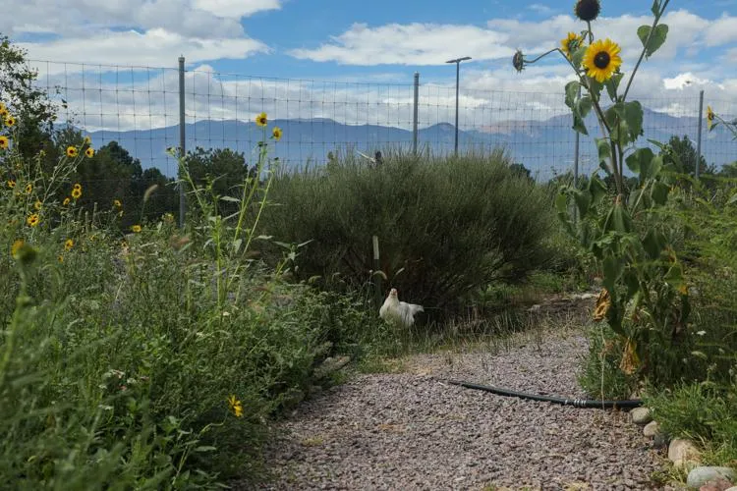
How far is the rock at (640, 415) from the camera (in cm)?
328.5
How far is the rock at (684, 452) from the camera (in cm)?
288.9
